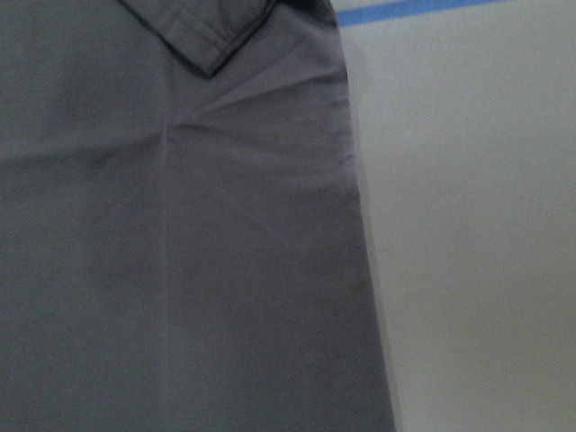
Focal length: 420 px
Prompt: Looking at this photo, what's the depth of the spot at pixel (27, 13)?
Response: 25.7 cm.

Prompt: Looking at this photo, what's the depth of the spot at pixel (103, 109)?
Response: 24.7 cm.

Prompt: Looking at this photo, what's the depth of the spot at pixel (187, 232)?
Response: 23.7 cm.

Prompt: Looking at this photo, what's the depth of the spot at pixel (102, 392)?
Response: 23.8 cm.

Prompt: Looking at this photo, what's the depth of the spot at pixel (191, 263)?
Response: 23.6 cm.

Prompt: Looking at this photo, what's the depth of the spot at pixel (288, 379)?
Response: 23.0 cm.

